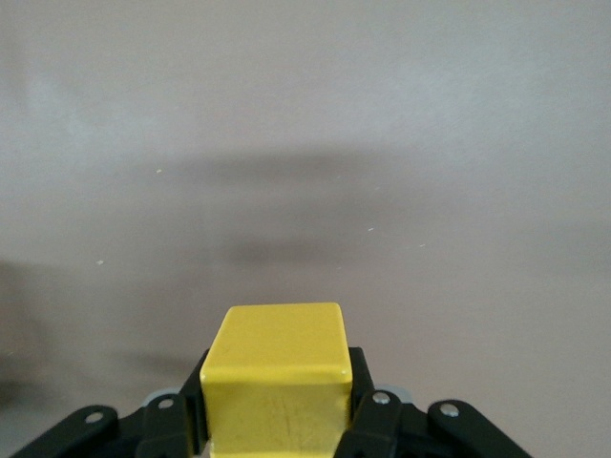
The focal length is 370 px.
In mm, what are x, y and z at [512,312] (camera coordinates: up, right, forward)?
(-92, 229, 412)

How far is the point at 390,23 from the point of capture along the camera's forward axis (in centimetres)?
36.0

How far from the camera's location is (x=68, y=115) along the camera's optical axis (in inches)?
17.32

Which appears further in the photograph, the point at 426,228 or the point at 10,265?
the point at 10,265

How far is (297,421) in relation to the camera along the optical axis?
123mm

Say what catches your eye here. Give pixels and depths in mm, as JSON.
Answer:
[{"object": "yellow block", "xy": [278, 383], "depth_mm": 120}]

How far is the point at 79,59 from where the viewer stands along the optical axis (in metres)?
0.421

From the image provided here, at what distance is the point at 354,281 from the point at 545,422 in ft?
0.939

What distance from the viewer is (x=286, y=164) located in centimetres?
41.2

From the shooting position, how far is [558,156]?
14.39 inches

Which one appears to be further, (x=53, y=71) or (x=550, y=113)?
(x=53, y=71)

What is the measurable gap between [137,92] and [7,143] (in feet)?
0.644

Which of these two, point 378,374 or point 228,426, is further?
point 378,374

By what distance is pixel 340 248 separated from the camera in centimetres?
42.6

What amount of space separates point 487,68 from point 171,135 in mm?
343

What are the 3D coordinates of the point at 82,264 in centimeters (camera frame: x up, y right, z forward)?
(-4.6, -30.1, 48.9)

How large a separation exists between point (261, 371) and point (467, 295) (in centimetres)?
35.4

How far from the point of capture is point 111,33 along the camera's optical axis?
0.408 metres
